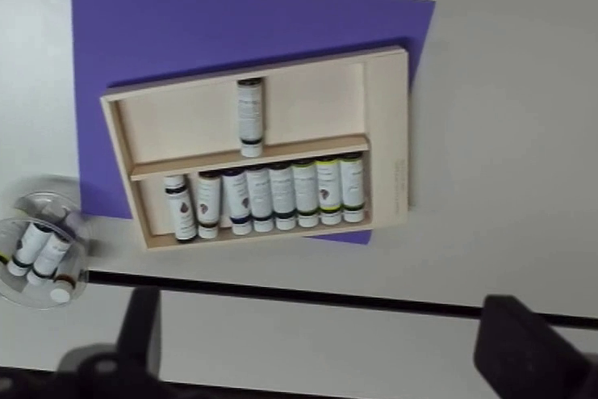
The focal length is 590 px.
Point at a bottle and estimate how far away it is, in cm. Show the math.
Position in the image: (181, 212)
Opposite edges: (173, 175), (188, 242)
Apparent span = sqrt((188 - 173)^2 + (242 - 175)^2) = 69 px
Physical span ≈ 7.7 cm
Distance = focal length * physical span / apparent span = 590 * 7.7 / 69 = 65.8 cm
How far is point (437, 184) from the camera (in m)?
0.634
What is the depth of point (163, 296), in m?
0.729
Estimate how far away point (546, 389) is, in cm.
12.9
